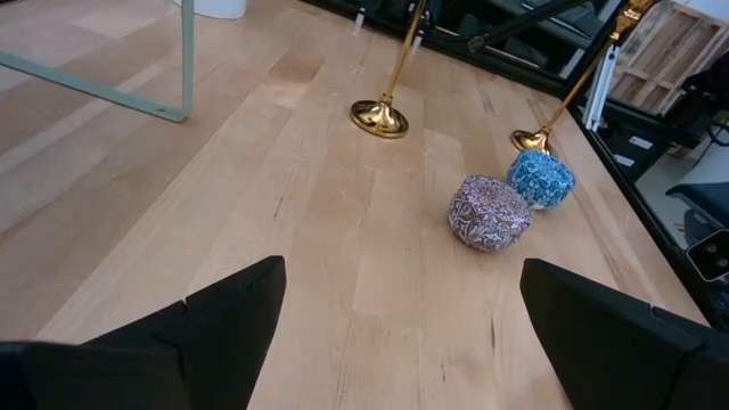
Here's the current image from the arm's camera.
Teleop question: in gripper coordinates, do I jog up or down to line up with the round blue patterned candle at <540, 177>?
Down
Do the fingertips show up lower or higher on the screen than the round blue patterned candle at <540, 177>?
Lower
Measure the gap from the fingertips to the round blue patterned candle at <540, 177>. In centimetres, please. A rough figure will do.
Around 31 cm
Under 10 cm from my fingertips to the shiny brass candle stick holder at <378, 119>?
No
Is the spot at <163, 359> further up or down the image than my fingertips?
Down
